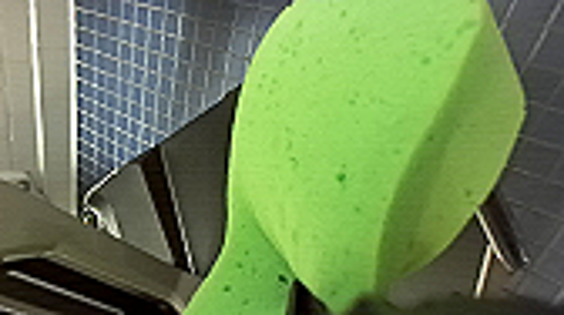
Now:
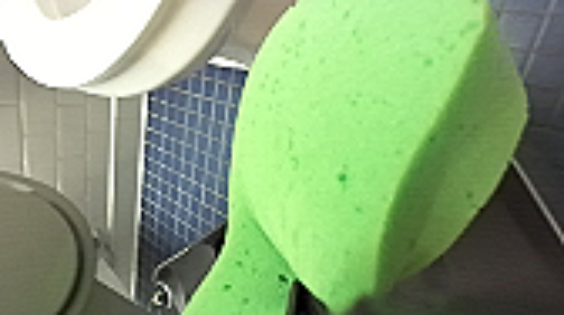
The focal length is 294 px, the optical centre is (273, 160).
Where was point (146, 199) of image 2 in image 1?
[81, 140]
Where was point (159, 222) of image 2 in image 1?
[99, 166]
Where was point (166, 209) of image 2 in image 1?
[103, 150]
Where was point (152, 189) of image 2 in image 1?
[87, 129]
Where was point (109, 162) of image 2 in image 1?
[34, 98]
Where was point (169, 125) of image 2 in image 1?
[102, 58]
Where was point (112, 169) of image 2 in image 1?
[39, 106]
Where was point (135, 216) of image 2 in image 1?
[71, 159]
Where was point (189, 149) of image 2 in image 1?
[125, 84]
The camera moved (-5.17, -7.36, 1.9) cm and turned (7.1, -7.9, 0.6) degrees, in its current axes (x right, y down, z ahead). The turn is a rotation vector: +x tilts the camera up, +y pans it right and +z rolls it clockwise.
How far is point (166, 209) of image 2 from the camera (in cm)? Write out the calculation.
Same point in image 1: (103, 150)
Lens distortion: small
Without the rotation = (103, 150) rotated by (-7.1, 7.9, -0.6) degrees = (153, 187)
Shift in y = 187 - 209 = -22 px
Pixels from centre = 187 - 160 = 27 px
Depth = (focal length × move down - pixels from centre × move ahead) / shift = (294 × (-7.36) - 27 × 1.9) / (-22) = (-2163.84 - 51.3) / (-22) = -2215.14 / (-22) = 100.7 cm
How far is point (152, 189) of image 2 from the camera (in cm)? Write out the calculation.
Same point in image 1: (87, 129)
Lens distortion: small
Without the rotation = (87, 129) rotated by (-7.1, 7.9, -0.6) degrees = (140, 168)
Shift in y = 168 - 189 = -21 px
Pixels from centre = 168 - 160 = 8 px
Depth = (focal length × move down - pixels from centre × move ahead) / shift = (294 × (-7.36) - 8 × 1.9) / (-21) = (-2163.84 - 15.2) / (-21) = -2179.04 / (-21) = 103.8 cm
